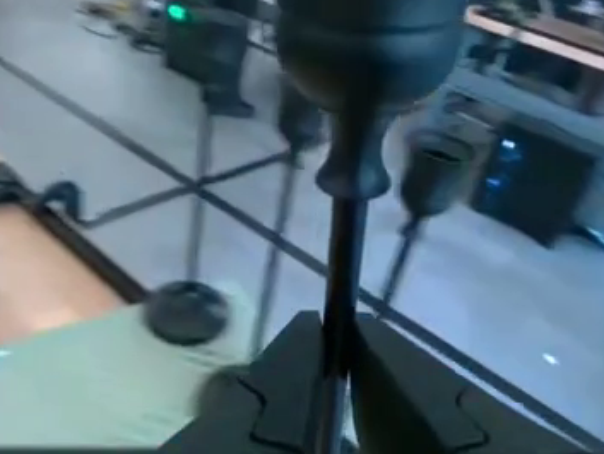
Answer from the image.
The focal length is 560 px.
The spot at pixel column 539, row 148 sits 2.6 m from the camera.
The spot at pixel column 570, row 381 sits 1.9 m from the camera.
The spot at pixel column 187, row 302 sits 0.4 m from the camera.
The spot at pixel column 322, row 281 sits 2.2 m from the camera.
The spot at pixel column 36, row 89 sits 3.1 m from the camera.
